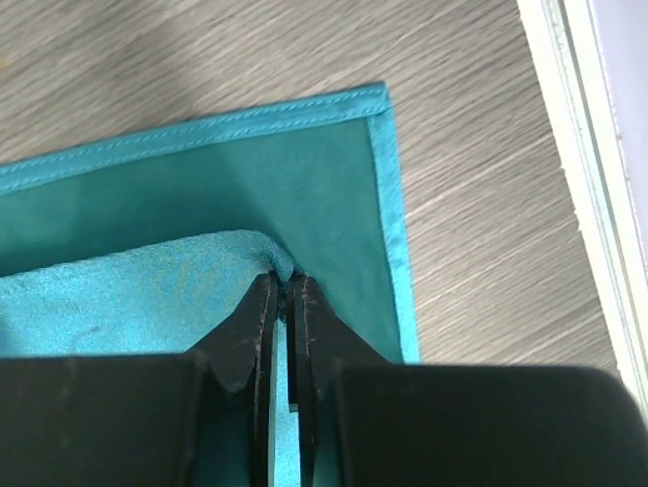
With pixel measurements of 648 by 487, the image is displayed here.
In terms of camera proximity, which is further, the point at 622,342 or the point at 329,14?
the point at 622,342

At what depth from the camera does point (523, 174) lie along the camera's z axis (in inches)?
7.27

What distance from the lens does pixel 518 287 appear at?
8.07 inches

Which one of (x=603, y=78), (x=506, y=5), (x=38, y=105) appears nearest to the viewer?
(x=38, y=105)

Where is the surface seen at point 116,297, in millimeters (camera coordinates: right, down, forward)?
(-69, 18, 160)

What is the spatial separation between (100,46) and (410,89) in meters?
0.097

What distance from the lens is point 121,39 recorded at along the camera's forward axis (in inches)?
5.38

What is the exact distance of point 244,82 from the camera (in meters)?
0.149

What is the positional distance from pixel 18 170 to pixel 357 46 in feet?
0.367

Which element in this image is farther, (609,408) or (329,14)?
(329,14)

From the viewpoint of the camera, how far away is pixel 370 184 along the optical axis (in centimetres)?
17.2

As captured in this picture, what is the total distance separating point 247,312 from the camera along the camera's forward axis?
0.107 m

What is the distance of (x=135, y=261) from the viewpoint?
6.20 inches

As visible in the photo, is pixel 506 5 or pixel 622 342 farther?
pixel 622 342

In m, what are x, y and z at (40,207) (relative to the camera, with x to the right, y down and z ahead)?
(-0.089, -0.011, 0.149)

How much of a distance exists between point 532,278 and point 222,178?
0.433ft

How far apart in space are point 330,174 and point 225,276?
0.050 meters

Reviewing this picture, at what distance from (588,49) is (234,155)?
0.168 m

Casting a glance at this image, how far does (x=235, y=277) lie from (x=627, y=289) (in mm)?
232

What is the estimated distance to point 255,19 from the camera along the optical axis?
0.469 feet

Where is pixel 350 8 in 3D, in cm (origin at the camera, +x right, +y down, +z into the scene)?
(0.8, -7.2, 14.8)

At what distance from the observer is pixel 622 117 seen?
0.232 metres

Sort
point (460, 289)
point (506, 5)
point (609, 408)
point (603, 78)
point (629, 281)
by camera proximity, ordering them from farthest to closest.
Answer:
1. point (629, 281)
2. point (603, 78)
3. point (460, 289)
4. point (506, 5)
5. point (609, 408)
